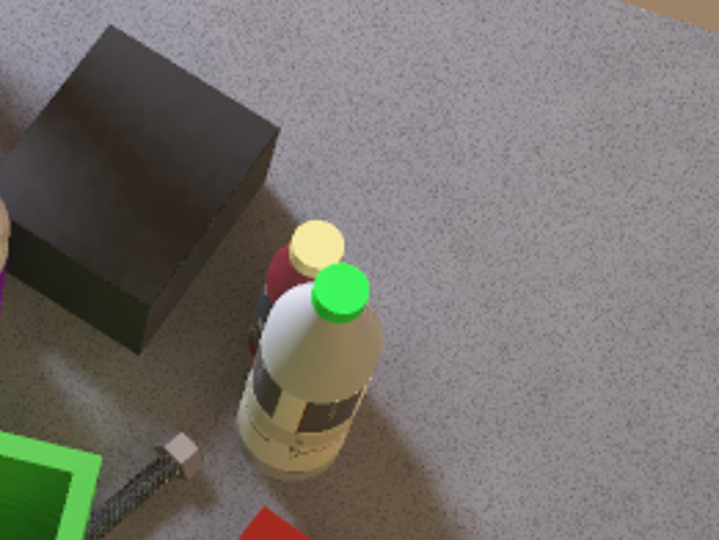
At what distance from the camera does the surface at (70, 320) appear? Answer: 165 cm.
Say how far the box at (128, 185) is from the surface at (643, 230). Answer: 34 cm.
For this image, determine the depth of the surface at (450, 444). Answer: 165 cm.
The surface at (106, 516) — depth? Answer: 158 cm.
Depth to the box at (128, 185), please. Answer: 161 cm.
Depth to the surface at (84, 475), please. Answer: 142 cm.
Does the surface at (643, 230) sit beyond the 400 cm mark from the camera? Answer: No.
camera to the surface at (706, 524) distance pls Answer: 166 cm.
